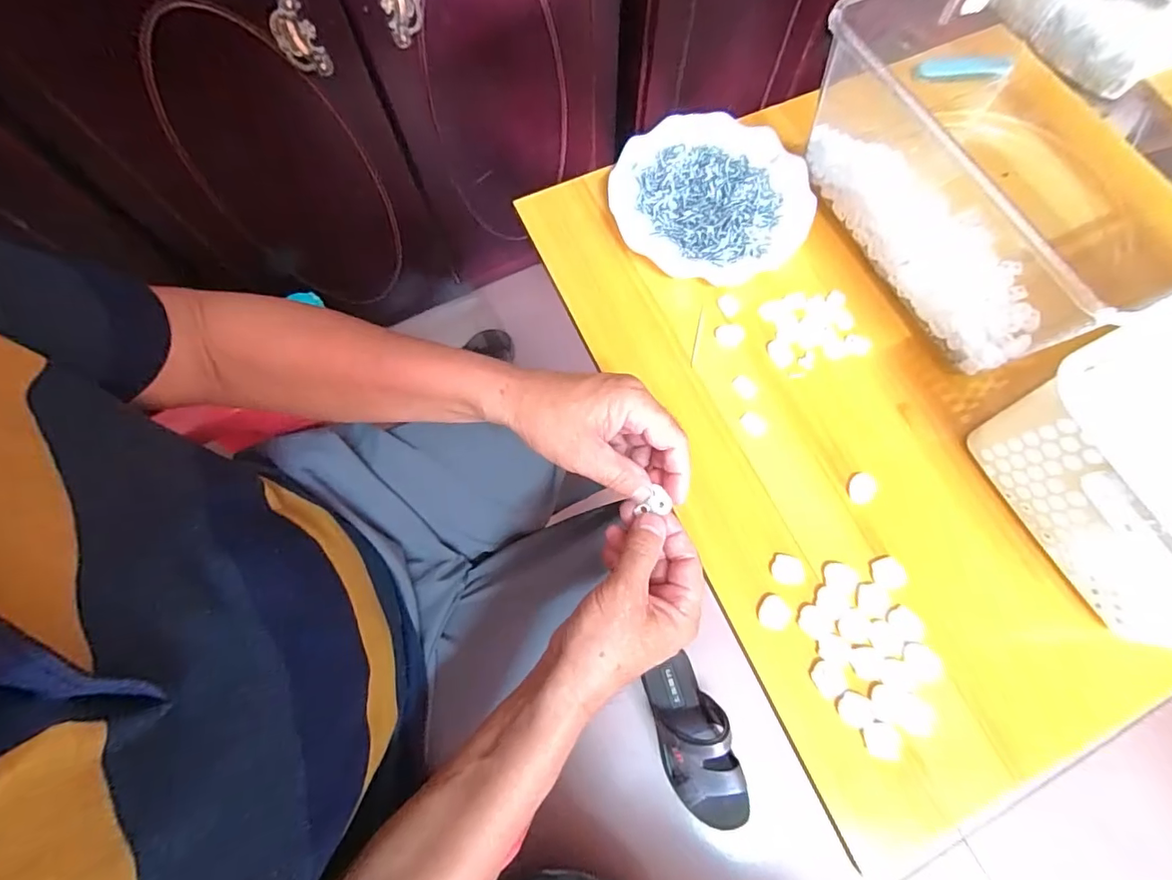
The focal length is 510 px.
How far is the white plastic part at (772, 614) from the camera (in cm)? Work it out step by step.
Opposite edges: (774, 594), (774, 631)
Physical size ~ 2.7 cm
Size in the image = 631 - 594 = 37 px
Distance from the camera = focal length * physical size / size in the image = 510 * 2.7 / 37 = 37.2 cm
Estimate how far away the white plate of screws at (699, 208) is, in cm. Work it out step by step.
Opposite edges: (607, 198), (817, 198)
Physical size ~ 19.9 cm
Size in the image = 817 - 607 = 210 px
Distance from the camera = focal length * physical size / size in the image = 510 * 19.9 / 210 = 48.3 cm
